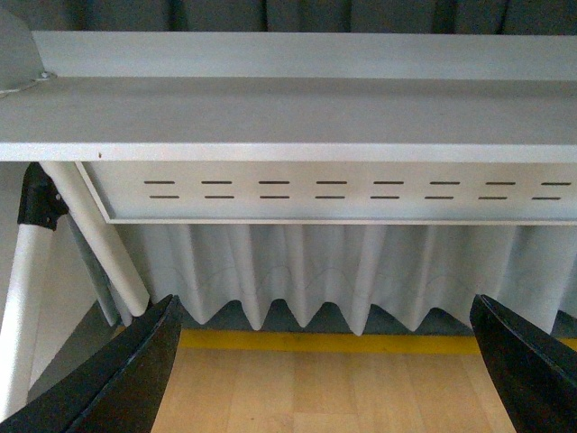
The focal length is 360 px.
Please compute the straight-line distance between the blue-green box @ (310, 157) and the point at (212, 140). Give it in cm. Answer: I don't see the blue-green box anywhere in the frame.
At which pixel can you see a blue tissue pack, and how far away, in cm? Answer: This photo doesn't show any blue tissue pack.
Give the pixel coordinates of a white table leg. Answer: (100, 244)
